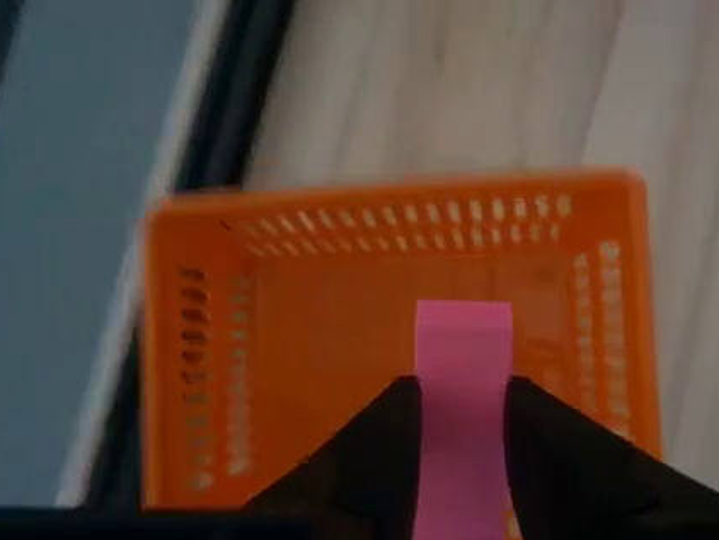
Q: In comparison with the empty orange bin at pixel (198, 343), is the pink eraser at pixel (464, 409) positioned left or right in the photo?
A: right
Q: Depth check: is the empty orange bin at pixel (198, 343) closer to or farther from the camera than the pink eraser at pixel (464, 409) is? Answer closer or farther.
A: farther
